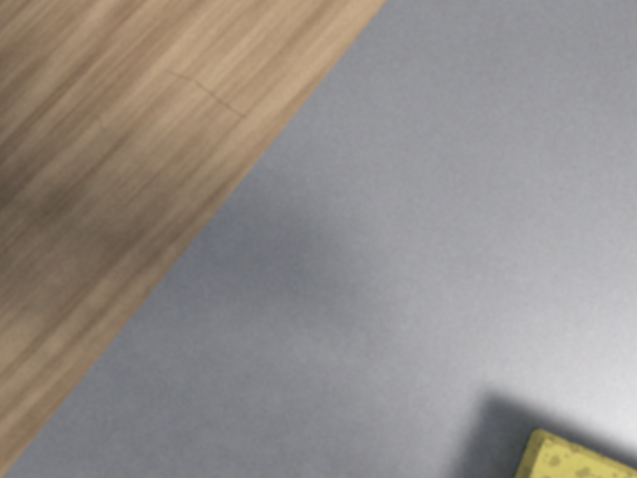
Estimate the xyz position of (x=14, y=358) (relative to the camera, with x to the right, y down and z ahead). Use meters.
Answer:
(-0.121, 0.049, 0.289)

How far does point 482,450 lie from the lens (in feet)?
0.797

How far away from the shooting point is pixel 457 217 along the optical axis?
0.262 meters

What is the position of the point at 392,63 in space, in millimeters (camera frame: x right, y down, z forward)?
(31, -72, 281)

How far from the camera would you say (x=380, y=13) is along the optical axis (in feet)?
0.940

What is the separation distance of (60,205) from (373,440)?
162 millimetres

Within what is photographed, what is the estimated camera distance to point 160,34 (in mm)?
306

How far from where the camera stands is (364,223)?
27.0 centimetres

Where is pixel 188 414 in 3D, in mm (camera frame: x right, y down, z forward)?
(-50, 68, 269)

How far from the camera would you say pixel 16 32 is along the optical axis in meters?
0.320

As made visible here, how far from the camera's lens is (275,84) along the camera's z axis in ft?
0.952

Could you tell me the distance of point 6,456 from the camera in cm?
28.1

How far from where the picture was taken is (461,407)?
0.248 meters
